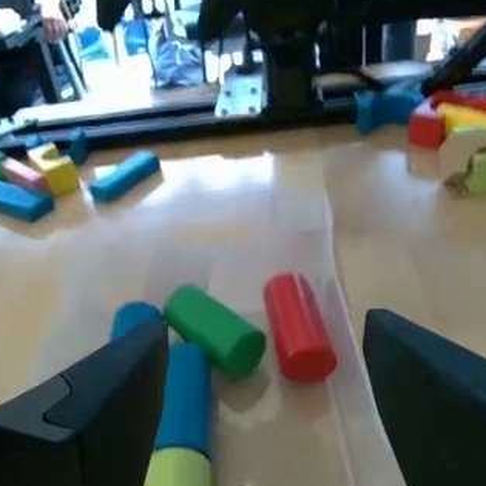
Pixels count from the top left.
The red cylinder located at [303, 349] is fixed in place; which horizontal direction should the blue bar block located at [2, 196] be shifted to reach it?
[1] right [2] left

1

to bring the red cylinder to the blue bar block located at [2, 196], closer to camera or farther from camera?
[1] closer [2] farther

2

Regarding the picture, is the blue bar block located at [2, 196] down or up from the red cylinder?
[1] up [2] down

1

Is the measured width of the red cylinder below 0.069 m?
[1] No [2] Yes

2

